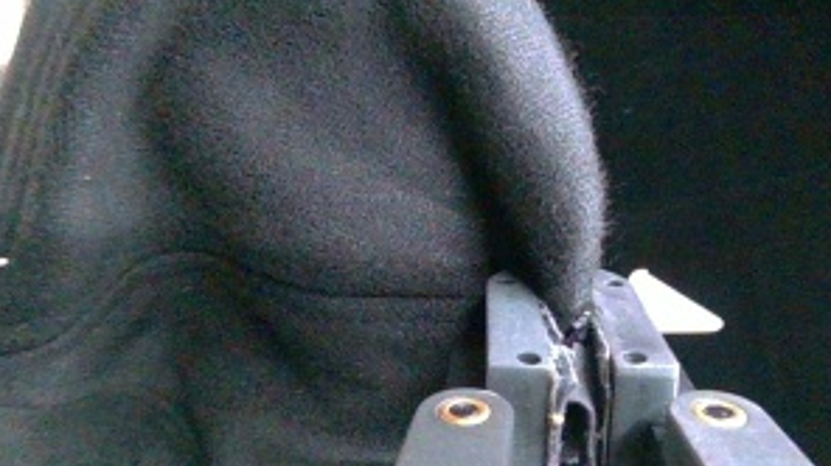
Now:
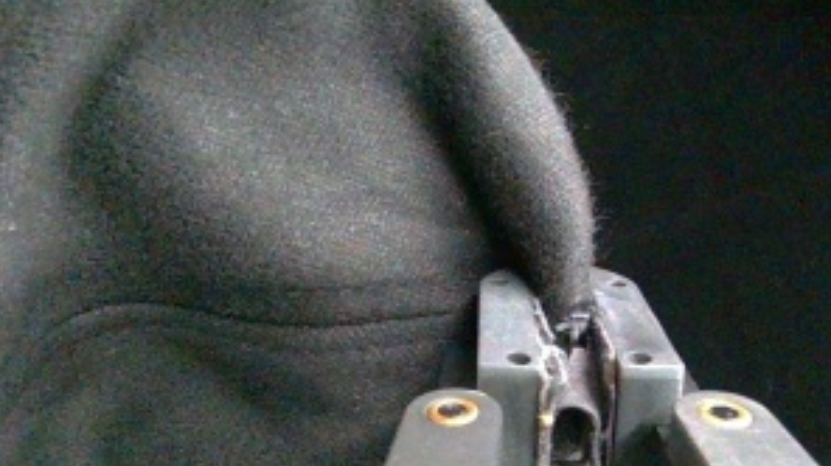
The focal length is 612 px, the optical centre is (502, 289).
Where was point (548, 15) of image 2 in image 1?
[604, 6]
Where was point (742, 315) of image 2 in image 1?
[754, 285]
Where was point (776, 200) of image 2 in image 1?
[793, 182]
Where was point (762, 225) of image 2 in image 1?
[779, 204]
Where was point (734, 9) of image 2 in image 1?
[769, 11]
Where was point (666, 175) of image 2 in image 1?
[697, 155]
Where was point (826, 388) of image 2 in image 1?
[825, 356]
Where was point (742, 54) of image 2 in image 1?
[774, 51]
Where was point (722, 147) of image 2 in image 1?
[749, 132]
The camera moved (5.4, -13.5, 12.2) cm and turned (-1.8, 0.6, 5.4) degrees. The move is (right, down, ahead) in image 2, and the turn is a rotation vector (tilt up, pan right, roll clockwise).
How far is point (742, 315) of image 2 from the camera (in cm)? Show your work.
In image 1: (754, 285)
Lens distortion: small
With the camera's turn undone = (754, 285) rotated by (1.8, -0.6, -5.4) degrees = (744, 243)
Shift in y = 243 - 315 = -72 px
Pixels from centre = 243 - 289 = -46 px
Depth = (focal length · move down - pixels from centre · move ahead) / shift = (612 · (-13.5) - (-46) · 12.2) / (-72) = (-8262 - (-561.2)) / (-72) = -7700.8 / (-72) = 107.0 cm
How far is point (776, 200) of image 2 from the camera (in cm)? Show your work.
In image 1: (793, 182)
Lens distortion: small
With the camera's turn undone = (793, 182) rotated by (1.8, -0.6, -5.4) degrees = (775, 136)
Shift in y = 136 - 200 = -64 px
Pixels from centre = 136 - 289 = -153 px
Depth = (focal length · move down - pixels from centre · move ahead) / shift = (612 · (-13.5) - (-153) · 12.2) / (-64) = (-8262 - (-1866.6)) / (-64) = -6395.4 / (-64) = 99.9 cm
